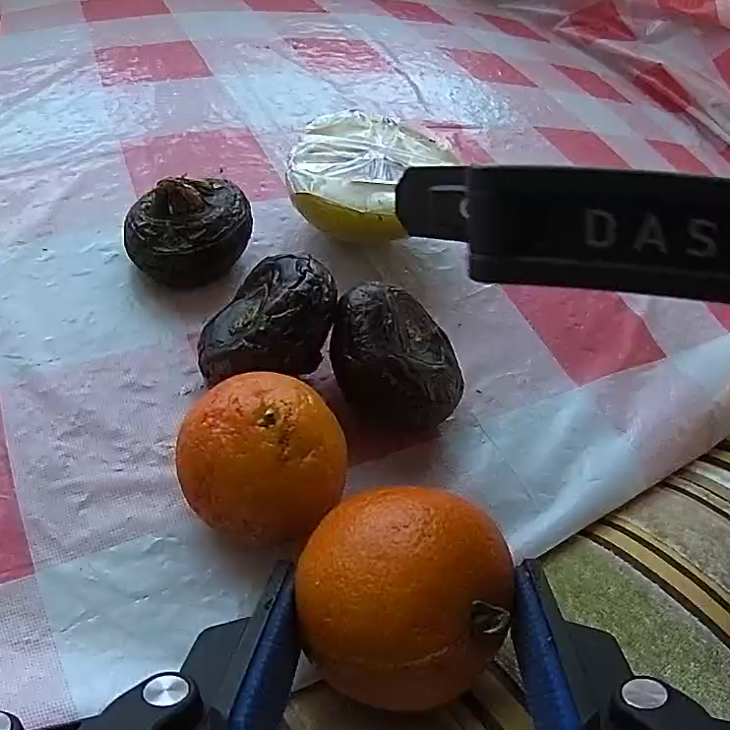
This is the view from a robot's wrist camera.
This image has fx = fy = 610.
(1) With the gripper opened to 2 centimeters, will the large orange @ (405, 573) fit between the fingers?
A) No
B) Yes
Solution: A
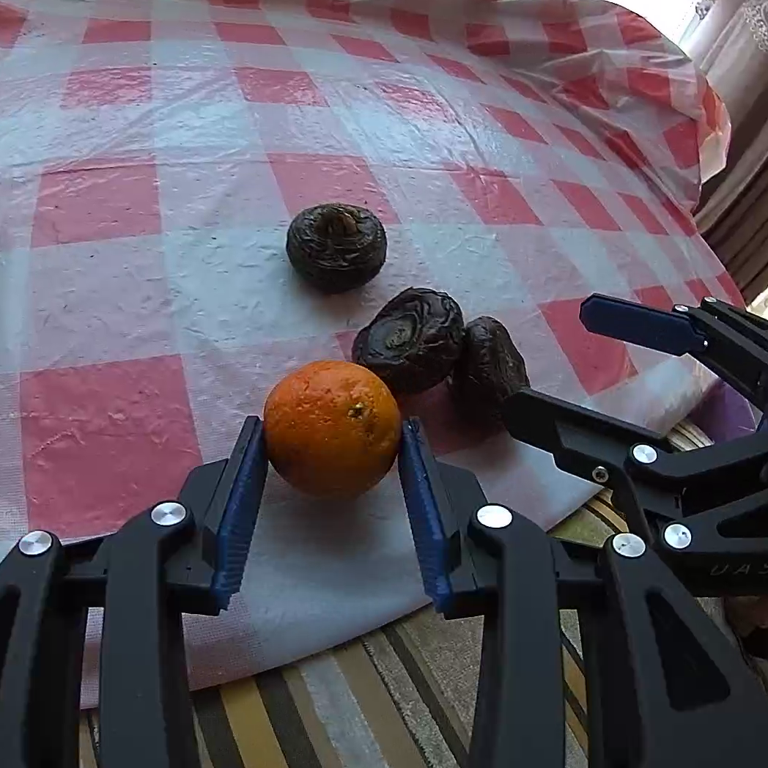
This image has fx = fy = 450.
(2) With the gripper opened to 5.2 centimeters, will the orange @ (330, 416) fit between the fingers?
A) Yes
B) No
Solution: A
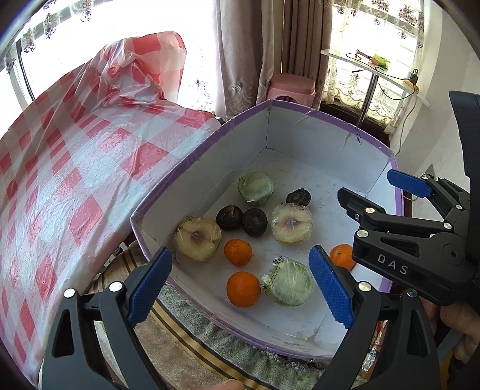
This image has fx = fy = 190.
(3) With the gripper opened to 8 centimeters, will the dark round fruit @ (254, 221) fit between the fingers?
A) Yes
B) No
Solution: A
